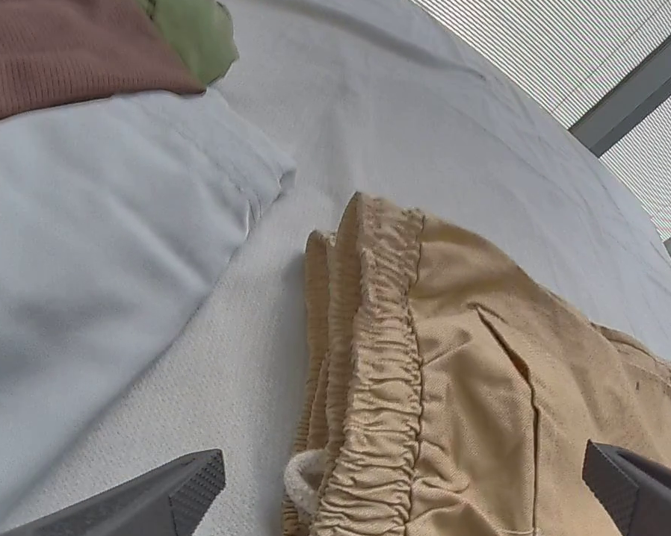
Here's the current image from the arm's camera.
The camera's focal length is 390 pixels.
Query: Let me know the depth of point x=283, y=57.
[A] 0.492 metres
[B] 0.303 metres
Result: B
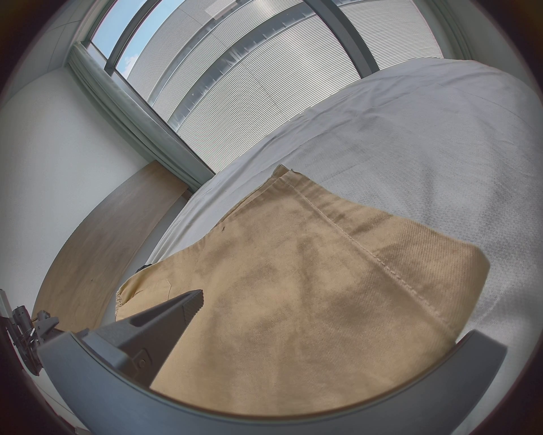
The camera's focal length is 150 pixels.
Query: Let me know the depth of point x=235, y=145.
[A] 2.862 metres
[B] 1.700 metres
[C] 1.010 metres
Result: C
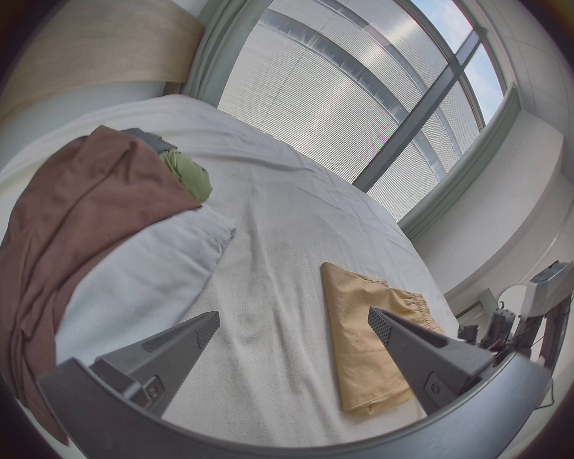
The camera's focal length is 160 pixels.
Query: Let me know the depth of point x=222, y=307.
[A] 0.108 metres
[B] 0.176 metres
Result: B
